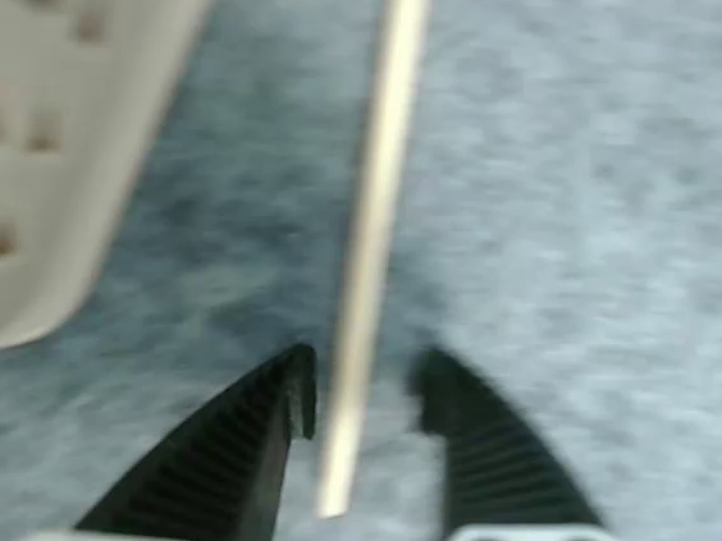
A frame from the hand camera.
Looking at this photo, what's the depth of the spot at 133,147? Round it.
Roughly 4 in from the viewpoint.
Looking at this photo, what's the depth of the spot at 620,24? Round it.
Roughly 5 in from the viewpoint.
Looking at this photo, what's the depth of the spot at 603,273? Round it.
Roughly 5 in from the viewpoint.
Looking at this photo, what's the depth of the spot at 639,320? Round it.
Roughly 5 in from the viewpoint.
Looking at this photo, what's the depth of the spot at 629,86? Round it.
Roughly 5 in from the viewpoint.
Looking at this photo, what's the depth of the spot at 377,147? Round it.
Roughly 5 in from the viewpoint.
